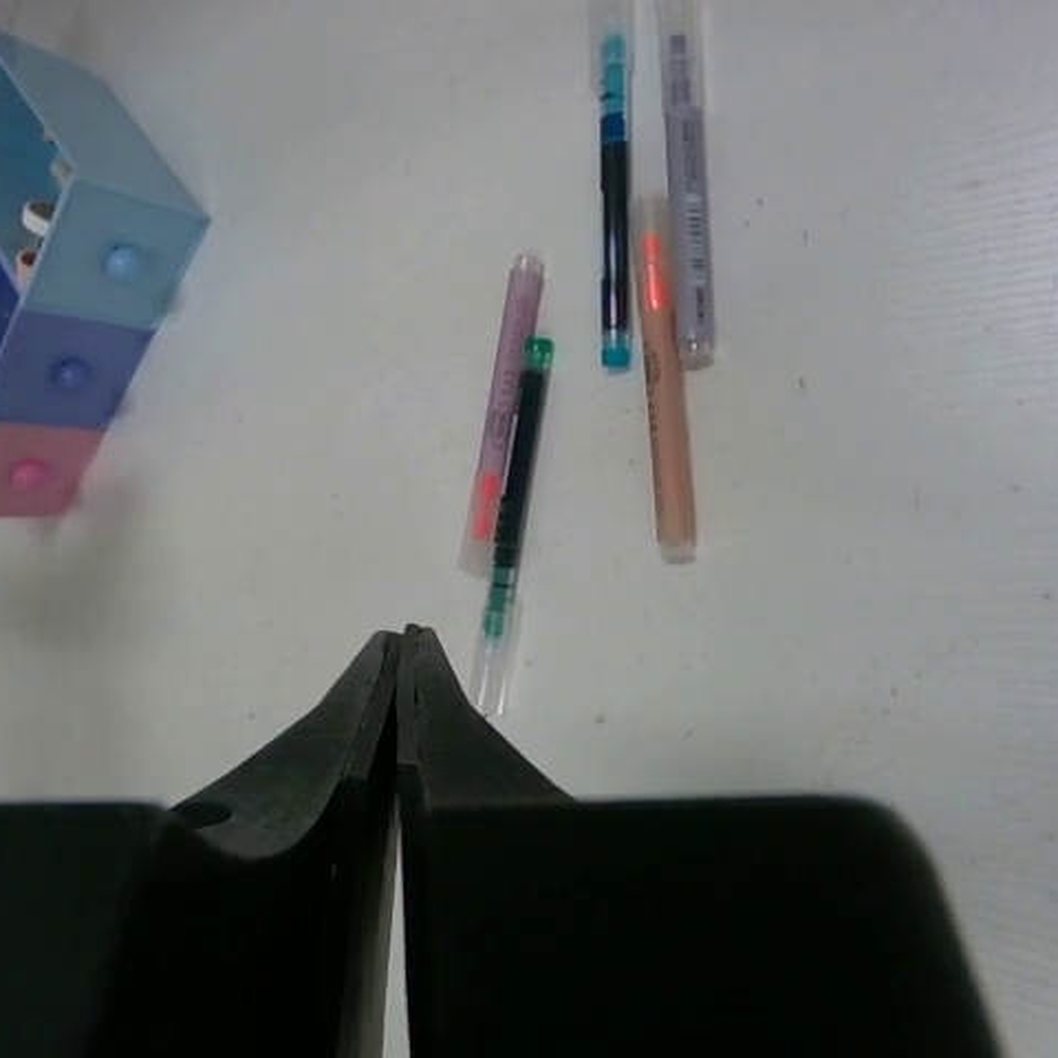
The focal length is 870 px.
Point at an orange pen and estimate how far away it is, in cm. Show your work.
Location: (675, 497)
Edges: (648, 197), (679, 559)
Apparent size = √((679 - 648)² + (559 - 197)²) = 363 px
Real size ≈ 12.0 cm
Distance from the camera = focal length · real size / apparent size = 870 · 12.0 / 363 = 28.8 cm
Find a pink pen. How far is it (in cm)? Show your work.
Location: (527, 274)
Edges: (471, 572), (531, 254)
Apparent size = √((531 - 471)² + (572 - 254)²) = 324 px
Real size ≈ 12.1 cm
Distance from the camera = focal length · real size / apparent size = 870 · 12.1 / 324 = 32.5 cm
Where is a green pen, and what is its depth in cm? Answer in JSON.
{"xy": [499, 618], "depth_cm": 32.9}
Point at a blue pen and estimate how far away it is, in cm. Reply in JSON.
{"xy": [611, 98], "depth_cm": 29.4}
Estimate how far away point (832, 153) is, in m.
0.253
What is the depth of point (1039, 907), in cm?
22.2
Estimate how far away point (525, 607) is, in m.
0.324
